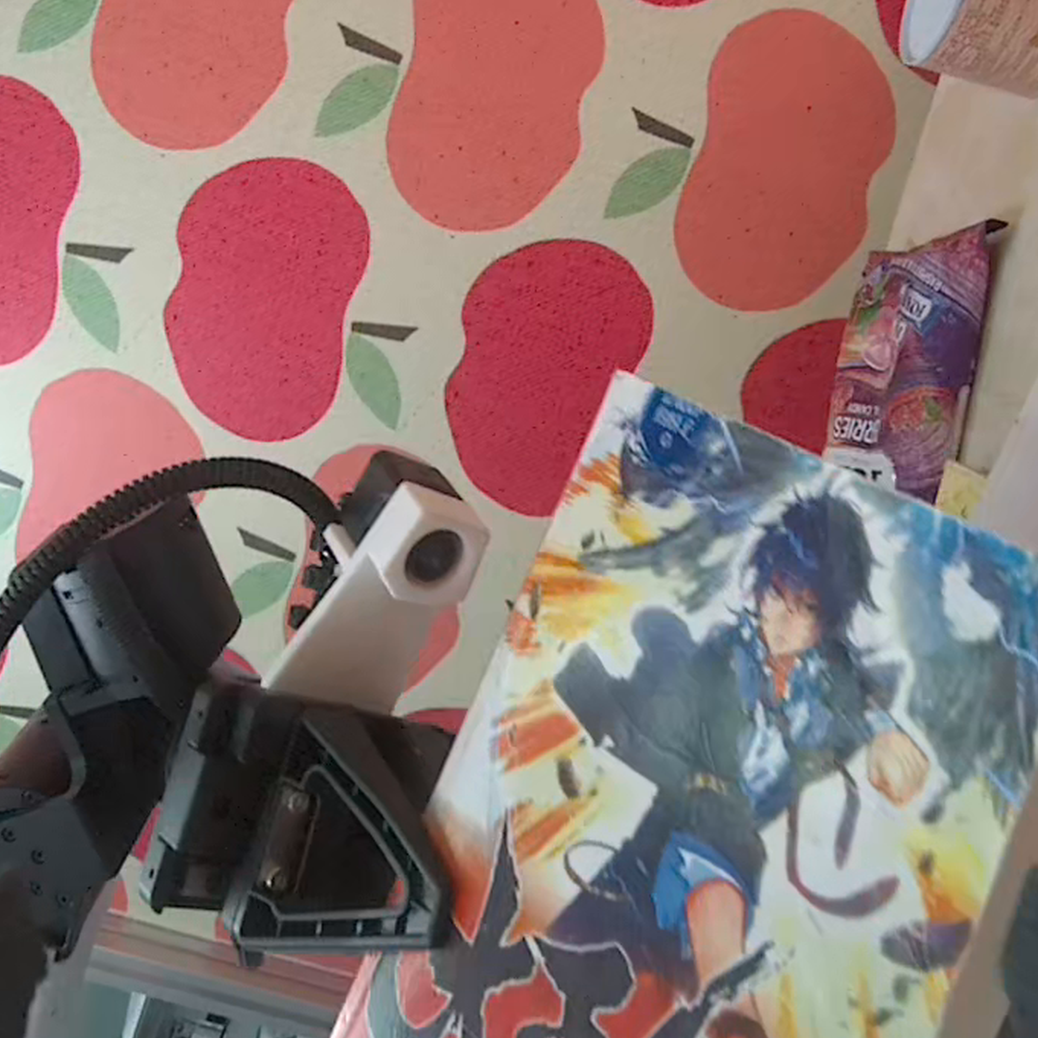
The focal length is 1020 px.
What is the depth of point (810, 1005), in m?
0.188
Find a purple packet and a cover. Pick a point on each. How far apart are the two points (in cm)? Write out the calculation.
Purple packet: at (925, 288), depth ≈ 48.7 cm
Cover: at (733, 790), depth ≈ 21.0 cm
Offset in the image plane ≈ 19.2 cm
Depth offset = 48.7 - 21.0 = 27.7 cm
Distance = √(offset in the image plane² + depth offset²) = √(19.2² + 27.7²) = 33.7 cm
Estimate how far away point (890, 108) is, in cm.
67.3
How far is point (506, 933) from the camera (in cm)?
23.5
